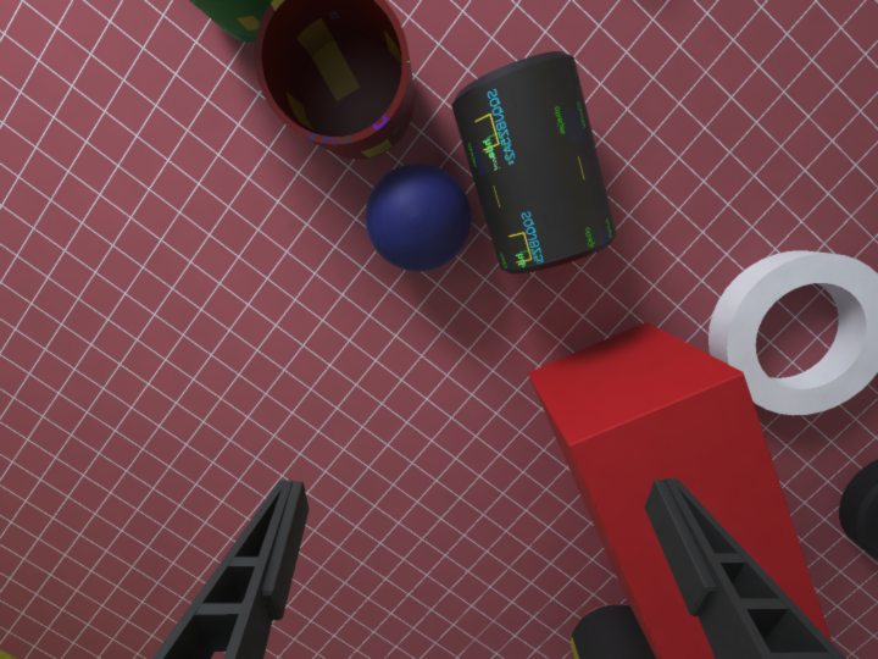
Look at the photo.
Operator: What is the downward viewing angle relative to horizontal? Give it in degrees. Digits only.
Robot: 77
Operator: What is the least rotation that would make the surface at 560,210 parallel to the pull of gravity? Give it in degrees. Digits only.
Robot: 90
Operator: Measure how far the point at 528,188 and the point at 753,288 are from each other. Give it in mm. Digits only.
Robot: 181
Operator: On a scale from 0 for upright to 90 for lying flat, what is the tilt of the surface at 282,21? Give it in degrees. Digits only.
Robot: 0
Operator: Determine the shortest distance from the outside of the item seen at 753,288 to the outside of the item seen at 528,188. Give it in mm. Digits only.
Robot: 107
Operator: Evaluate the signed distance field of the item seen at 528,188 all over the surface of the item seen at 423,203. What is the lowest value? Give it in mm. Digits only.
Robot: 7
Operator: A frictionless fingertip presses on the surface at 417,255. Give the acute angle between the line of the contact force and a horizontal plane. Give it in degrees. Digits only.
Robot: 49
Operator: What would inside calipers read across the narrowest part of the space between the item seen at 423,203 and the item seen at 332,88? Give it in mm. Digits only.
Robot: 16
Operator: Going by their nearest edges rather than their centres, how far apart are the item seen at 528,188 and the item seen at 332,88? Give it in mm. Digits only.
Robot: 24
